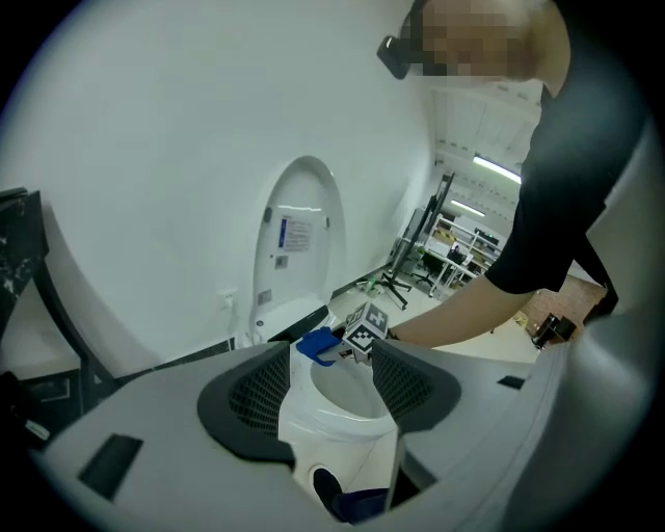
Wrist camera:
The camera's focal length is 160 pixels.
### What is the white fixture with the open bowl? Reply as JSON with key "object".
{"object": "toilet"}

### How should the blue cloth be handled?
Grip the blue cloth firmly so that it doesn't slip and fall.

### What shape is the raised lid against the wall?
The raised lid is a long oval.

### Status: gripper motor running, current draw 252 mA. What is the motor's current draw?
The motor's current draw is 252 mA.

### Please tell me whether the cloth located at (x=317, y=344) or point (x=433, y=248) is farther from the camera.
point (x=433, y=248)

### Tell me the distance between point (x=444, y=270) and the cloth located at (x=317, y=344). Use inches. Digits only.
168.8

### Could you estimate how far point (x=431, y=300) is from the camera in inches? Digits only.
125.0

